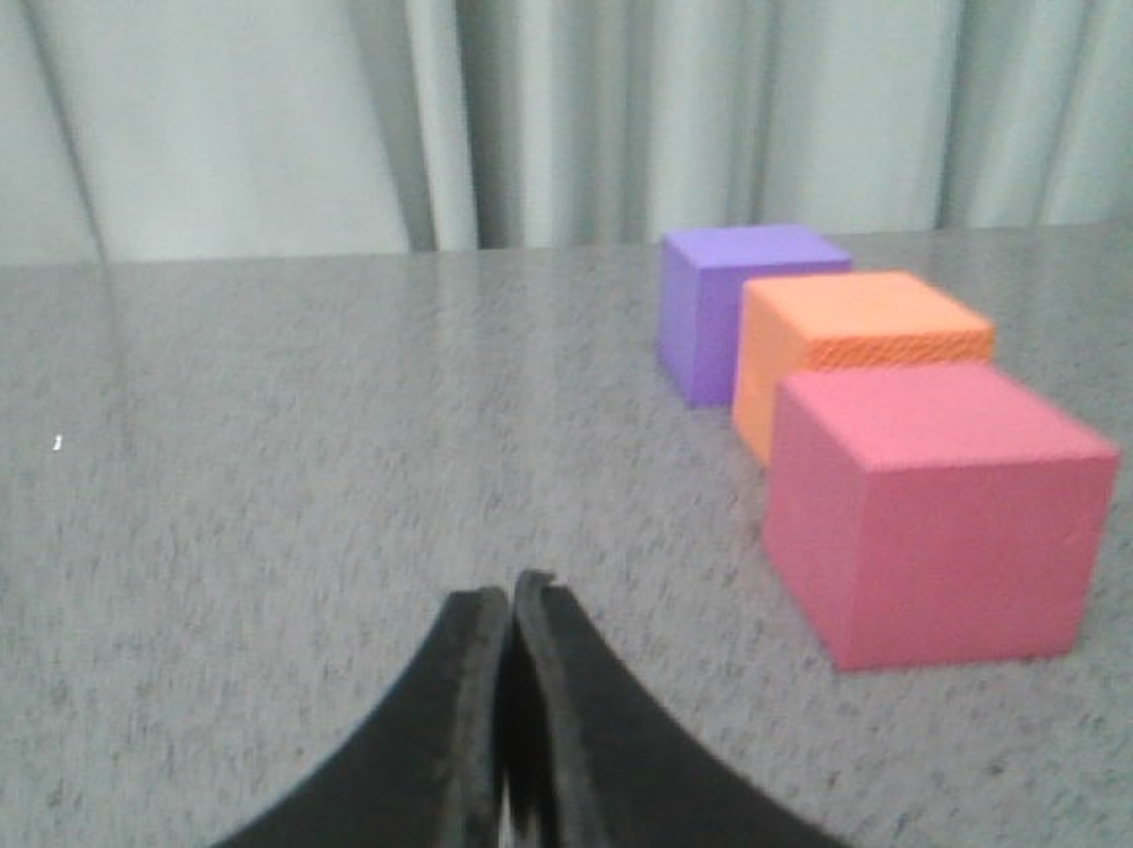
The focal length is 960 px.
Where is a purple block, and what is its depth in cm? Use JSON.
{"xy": [707, 264], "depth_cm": 37.1}
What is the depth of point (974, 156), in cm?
63.9
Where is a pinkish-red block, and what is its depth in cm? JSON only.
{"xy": [939, 501], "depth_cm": 22.2}
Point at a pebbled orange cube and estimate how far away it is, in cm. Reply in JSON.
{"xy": [855, 318], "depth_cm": 30.5}
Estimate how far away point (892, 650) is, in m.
0.239
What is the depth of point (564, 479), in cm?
33.8
